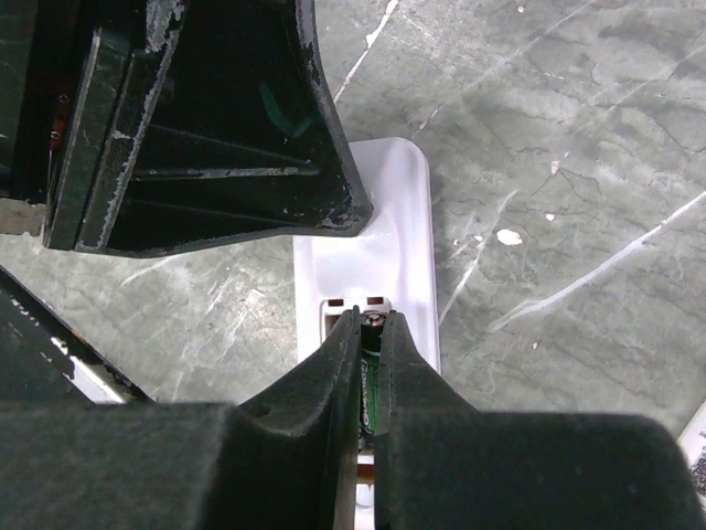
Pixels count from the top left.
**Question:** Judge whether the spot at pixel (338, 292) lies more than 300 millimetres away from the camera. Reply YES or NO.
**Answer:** NO.

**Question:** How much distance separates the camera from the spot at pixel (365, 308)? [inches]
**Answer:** 6.1 inches.

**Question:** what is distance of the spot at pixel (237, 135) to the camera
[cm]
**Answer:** 11.0 centimetres.

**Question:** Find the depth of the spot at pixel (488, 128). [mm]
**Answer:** 167 millimetres.

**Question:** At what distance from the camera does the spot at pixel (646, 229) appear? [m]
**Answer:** 0.149 metres.

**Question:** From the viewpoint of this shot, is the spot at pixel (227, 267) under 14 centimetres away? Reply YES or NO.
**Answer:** NO.

